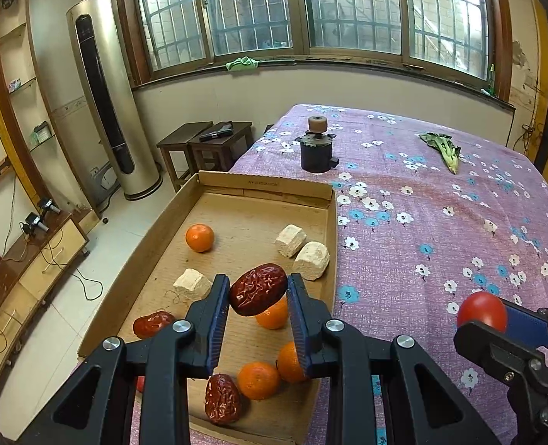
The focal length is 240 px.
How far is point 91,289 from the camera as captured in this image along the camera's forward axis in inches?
43.10

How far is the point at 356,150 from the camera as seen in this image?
1.512 ft

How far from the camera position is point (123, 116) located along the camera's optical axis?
4.447 feet

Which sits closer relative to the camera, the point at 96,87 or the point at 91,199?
the point at 96,87

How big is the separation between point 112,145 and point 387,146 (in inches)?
70.19

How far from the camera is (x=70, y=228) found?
1.112 meters

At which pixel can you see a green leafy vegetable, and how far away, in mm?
[445,150], 426 mm

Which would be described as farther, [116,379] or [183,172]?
[183,172]

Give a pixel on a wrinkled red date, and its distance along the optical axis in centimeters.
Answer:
(258, 288), 11.0 centimeters

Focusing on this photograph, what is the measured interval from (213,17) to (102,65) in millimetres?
846

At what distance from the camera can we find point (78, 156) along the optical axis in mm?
1391

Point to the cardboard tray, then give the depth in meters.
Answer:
[261, 186], 0.334 meters

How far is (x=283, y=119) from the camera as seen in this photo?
61.8cm

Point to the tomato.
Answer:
[481,310]

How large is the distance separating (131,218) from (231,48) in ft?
4.795

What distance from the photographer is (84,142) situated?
1.416 meters

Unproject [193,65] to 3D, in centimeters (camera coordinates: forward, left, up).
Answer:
(137.7, 56.5, 114.1)

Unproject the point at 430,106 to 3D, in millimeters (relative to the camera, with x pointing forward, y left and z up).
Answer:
(1012, -894, 639)

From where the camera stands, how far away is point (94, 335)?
0.160 m

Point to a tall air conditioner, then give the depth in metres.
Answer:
(104, 97), 1.169 metres

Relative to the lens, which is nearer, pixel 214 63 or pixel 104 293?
pixel 104 293

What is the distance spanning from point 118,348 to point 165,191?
6.342ft
